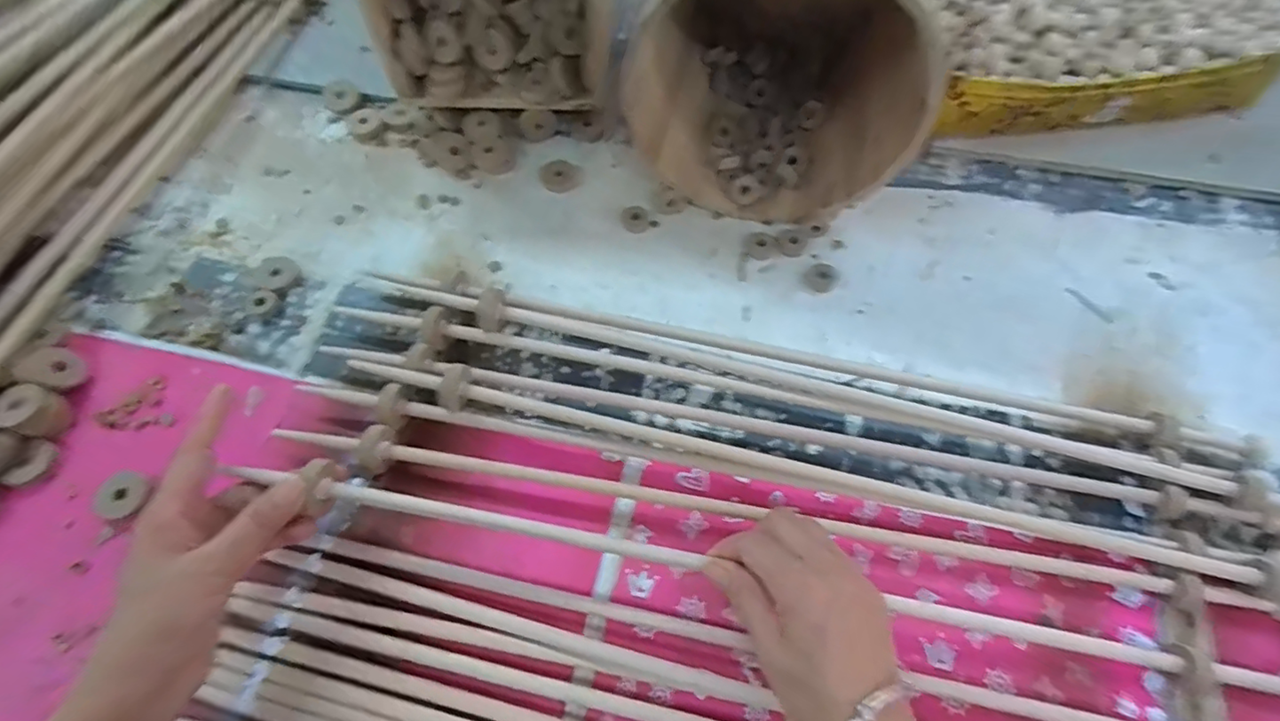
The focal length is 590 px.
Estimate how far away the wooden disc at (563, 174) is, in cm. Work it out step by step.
Edges: (538, 176), (582, 176)
Actual size ≈ 4.3 cm
Size in the image = 582 - 538 = 44 px
Distance from the camera = focal length × actual size / size in the image = 590 × 4.3 / 44 = 57.7 cm
